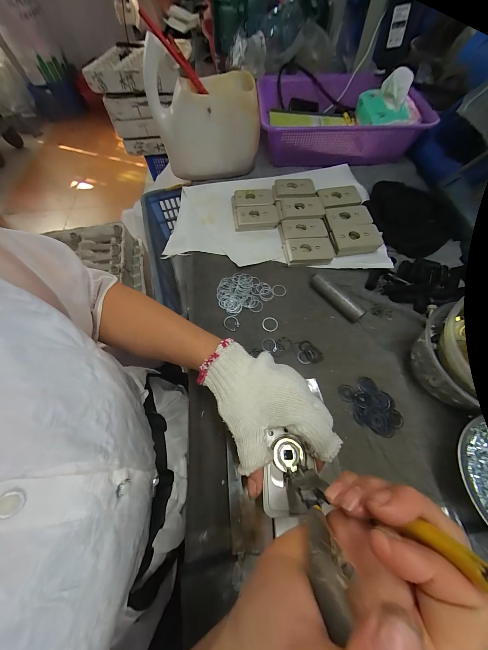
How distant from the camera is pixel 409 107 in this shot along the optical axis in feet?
1.53

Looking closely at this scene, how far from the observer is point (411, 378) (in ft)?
1.04

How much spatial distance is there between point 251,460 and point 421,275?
1.274ft

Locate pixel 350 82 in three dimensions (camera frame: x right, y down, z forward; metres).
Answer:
(0.249, -0.570, 0.550)

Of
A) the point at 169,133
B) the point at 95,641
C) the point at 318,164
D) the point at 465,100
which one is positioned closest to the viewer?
the point at 95,641

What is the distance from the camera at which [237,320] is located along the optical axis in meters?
0.36

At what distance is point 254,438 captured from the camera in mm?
213

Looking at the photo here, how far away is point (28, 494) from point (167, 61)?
1.57m

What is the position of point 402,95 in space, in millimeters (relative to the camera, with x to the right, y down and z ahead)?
(312, -455, 464)

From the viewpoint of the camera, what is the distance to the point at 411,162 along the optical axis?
51.4cm

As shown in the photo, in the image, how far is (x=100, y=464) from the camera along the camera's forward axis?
173 mm

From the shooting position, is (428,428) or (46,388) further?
(428,428)

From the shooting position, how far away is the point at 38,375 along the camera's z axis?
16.1 centimetres

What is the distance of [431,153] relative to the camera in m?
0.49

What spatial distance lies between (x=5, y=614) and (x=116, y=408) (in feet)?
0.36

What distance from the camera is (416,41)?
0.58 m

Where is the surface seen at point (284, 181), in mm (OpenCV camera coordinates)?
(82, -290, 474)

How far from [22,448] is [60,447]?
0.02 metres

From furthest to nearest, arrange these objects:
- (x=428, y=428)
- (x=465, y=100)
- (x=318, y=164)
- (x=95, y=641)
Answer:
(x=318, y=164) → (x=465, y=100) → (x=428, y=428) → (x=95, y=641)

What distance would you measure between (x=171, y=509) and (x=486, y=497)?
330mm

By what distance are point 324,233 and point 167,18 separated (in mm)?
1510
